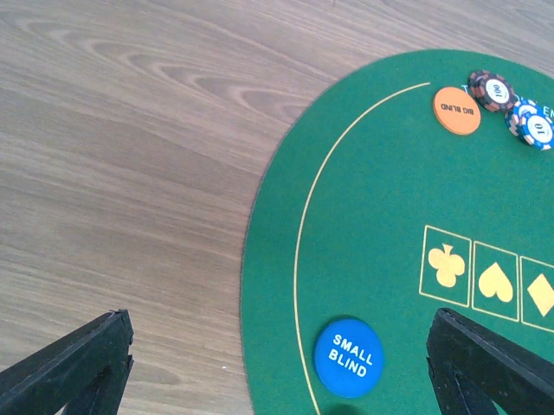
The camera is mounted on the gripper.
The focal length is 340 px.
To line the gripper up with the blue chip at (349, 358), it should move 5 cm to the right and 11 cm down.
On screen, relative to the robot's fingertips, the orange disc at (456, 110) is higher.
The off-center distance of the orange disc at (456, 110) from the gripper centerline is 17 cm to the right.
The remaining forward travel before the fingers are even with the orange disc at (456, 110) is 25 cm.
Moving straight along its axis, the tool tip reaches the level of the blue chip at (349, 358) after 9 cm.
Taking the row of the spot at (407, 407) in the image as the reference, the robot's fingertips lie above it.
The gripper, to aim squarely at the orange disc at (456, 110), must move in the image up.
